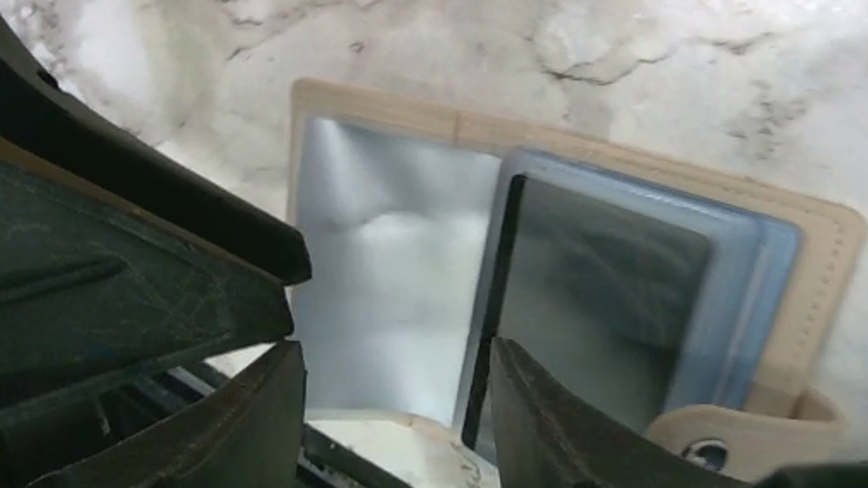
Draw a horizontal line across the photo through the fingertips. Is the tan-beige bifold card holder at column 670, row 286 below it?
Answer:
No.
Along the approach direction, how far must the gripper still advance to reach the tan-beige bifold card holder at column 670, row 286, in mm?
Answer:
Approximately 12 mm.
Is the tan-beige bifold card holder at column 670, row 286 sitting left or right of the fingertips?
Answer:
It's right for the tan-beige bifold card holder at column 670, row 286.
